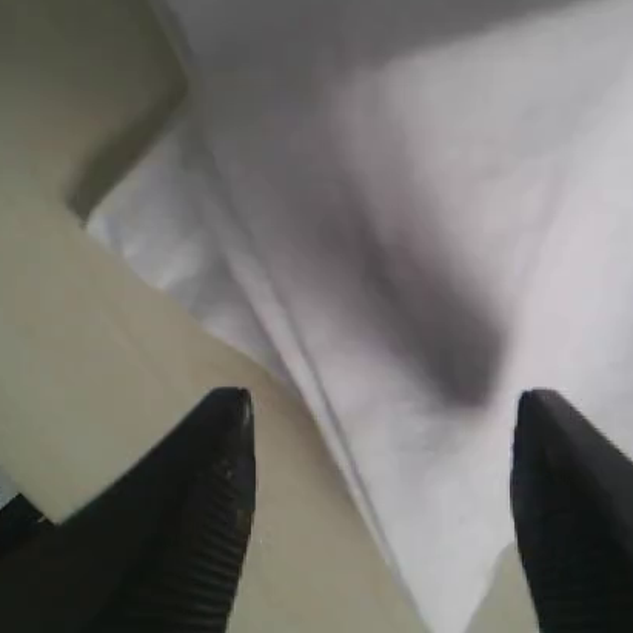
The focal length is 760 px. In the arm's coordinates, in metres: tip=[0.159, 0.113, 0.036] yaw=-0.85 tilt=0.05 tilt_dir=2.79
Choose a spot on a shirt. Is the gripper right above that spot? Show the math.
Shirt: pixel (587, 171)
Going straight down, the gripper lands at: (387, 301)
Error right in the picture ≈ 0.039 m
Error up in the picture ≈ 0.029 m
Picture right, in the arm's axes = (cos(yaw), sin(yaw)) = (cos(-0.85), sin(-0.85)) = (0.660, -0.751)
Picture up, in the arm's axes = (-sin(yaw), cos(yaw)) = (0.751, 0.660)
Move = error right × picture right + error up × picture up = 0.039 × (0.660, -0.751) + 0.029 × (0.751, 0.660) = (0.048, -0.010) m
New position = tip + move = (0.159, 0.113) + (0.048, -0.010) = (0.207, 0.103) m
Distance to move = √(0.048² + (-0.010)²) = 0.049 m
Lined up (within 0.02 m)? 0.049 ≥ 0.02, so no
